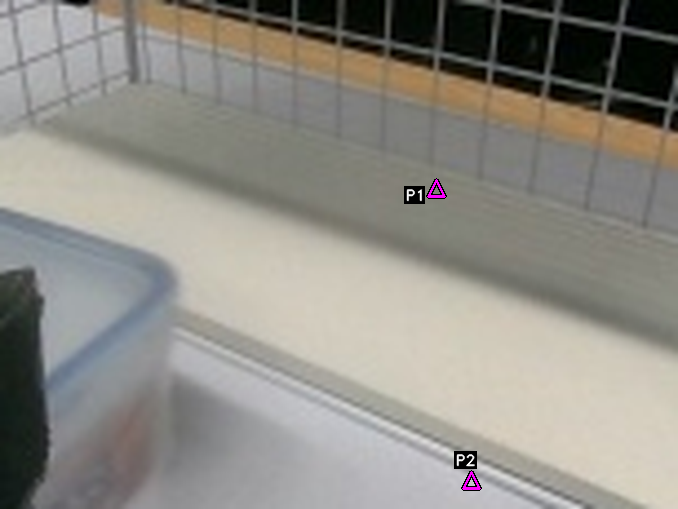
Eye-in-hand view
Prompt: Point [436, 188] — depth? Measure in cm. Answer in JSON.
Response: {"value_cm": 43.1}

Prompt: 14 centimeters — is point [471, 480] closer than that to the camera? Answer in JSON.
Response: {"value": false}

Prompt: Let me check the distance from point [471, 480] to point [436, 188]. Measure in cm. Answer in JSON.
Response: {"value_cm": 16.8}

